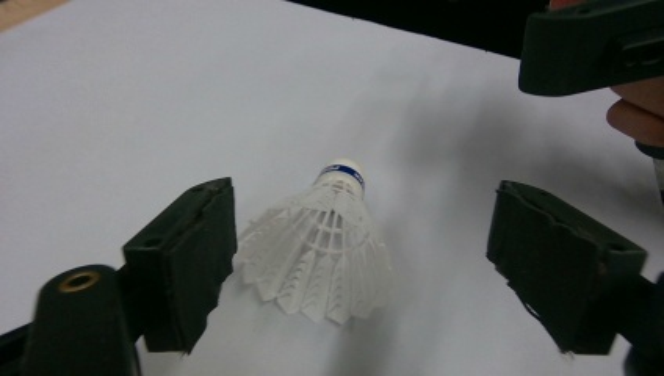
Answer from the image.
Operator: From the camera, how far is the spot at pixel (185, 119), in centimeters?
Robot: 23.0cm
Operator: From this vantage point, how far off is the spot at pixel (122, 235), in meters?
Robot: 0.174m
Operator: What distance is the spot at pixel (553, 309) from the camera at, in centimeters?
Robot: 7.5cm
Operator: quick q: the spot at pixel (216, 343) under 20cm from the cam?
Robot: Yes
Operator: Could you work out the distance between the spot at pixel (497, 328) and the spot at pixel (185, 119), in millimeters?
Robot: 221mm
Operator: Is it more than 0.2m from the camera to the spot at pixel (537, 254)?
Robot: No
